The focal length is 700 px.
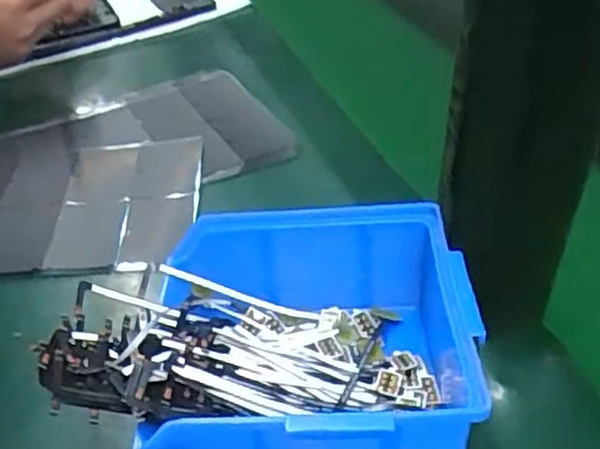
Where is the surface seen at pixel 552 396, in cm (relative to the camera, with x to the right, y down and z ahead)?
(11.6, 8.0, 33.0)

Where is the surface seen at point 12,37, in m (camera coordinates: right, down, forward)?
(-0.232, -0.151, 0.553)

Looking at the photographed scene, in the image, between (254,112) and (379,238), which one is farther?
(254,112)

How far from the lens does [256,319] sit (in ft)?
1.082

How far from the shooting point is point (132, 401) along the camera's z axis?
0.891 ft

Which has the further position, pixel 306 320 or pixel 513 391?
pixel 306 320

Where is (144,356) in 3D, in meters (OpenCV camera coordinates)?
(-0.066, 0.057, 0.290)

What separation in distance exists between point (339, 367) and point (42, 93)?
0.414 metres

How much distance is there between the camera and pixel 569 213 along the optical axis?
32.0 cm

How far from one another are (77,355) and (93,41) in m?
0.488

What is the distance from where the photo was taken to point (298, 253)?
354 millimetres

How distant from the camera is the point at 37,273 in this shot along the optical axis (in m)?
0.415

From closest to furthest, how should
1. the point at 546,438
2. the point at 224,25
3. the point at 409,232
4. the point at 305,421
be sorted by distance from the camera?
the point at 305,421 → the point at 546,438 → the point at 409,232 → the point at 224,25

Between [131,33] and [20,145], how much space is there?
0.674 ft

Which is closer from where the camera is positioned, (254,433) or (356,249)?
(254,433)

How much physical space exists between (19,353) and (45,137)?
22.9 centimetres

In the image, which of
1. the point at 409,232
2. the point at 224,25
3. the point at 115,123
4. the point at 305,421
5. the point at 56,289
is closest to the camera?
the point at 305,421

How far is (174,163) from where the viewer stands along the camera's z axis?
0.493m

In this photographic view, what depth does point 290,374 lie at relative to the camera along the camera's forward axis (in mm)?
319

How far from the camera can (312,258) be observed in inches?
14.01

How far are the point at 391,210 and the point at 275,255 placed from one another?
0.062 metres

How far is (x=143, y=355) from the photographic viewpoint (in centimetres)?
29.0

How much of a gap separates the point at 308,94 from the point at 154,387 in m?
0.354
